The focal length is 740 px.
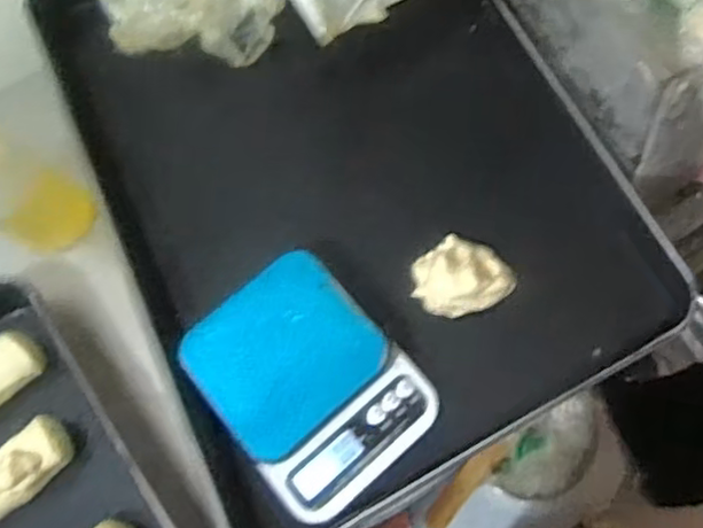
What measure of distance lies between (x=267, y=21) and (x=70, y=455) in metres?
0.424

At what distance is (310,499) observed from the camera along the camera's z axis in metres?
0.595

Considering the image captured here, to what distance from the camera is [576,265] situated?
73.8 cm

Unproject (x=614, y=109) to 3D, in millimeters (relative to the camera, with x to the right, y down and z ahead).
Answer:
(218, -126, 567)

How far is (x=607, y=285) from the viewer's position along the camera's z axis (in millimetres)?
724

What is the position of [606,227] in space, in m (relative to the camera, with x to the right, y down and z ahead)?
(0.266, -0.037, 0.724)

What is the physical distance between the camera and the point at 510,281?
23.99 inches

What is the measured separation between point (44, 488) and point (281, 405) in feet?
0.638

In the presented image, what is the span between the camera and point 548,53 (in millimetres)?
625

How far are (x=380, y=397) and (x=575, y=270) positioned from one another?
0.264m

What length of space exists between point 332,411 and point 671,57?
1.216 feet

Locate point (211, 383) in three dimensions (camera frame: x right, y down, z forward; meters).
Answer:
(-0.099, 0.091, 0.623)

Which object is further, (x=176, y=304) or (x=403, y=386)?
(x=176, y=304)

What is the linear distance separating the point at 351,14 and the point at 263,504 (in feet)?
1.208

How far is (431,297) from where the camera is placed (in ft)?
2.022

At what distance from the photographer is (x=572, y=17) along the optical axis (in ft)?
1.798

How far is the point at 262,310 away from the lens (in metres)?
0.637

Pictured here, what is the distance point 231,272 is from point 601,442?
0.493 meters

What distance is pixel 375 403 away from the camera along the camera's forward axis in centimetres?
60.6
